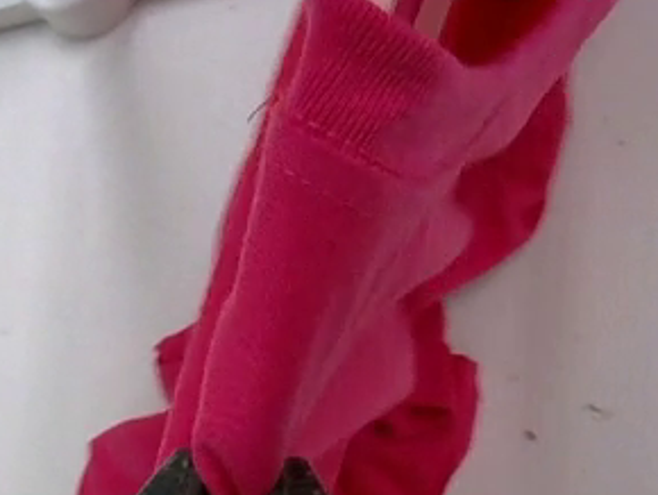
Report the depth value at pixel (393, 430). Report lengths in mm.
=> 332
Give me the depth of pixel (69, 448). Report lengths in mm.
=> 401
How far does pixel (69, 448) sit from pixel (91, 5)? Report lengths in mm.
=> 211
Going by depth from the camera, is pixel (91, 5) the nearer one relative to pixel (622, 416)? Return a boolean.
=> false
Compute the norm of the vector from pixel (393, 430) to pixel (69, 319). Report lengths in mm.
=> 175
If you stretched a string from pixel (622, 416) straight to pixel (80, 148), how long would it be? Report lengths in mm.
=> 279
